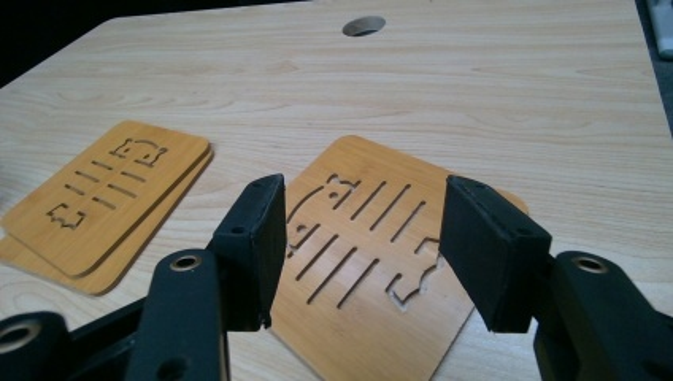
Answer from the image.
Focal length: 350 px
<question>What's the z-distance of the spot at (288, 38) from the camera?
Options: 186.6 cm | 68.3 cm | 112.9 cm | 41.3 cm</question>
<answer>41.3 cm</answer>
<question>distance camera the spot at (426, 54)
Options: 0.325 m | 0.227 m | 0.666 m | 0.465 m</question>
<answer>0.325 m</answer>
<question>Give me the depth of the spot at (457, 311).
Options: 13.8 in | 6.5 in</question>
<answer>6.5 in</answer>
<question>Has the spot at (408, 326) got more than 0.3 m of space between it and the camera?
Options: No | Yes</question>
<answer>No</answer>
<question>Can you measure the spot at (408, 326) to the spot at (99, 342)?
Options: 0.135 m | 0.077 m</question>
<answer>0.135 m</answer>
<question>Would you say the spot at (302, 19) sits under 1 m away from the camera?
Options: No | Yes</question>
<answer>Yes</answer>
